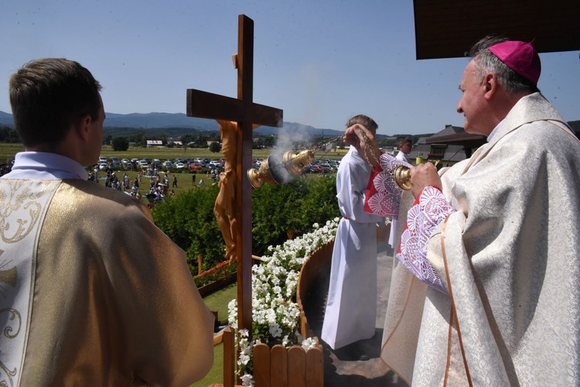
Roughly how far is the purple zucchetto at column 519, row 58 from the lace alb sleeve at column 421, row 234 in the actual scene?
Roughly 2.0 feet.
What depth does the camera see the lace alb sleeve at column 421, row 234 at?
It's 5.3 feet away.
